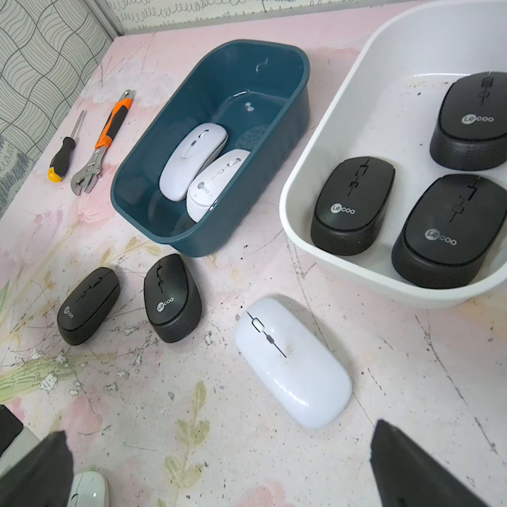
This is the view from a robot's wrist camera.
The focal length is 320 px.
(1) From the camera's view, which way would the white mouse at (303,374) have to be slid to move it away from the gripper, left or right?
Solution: Right.
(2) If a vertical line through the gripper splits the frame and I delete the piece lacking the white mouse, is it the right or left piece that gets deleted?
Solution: Left.
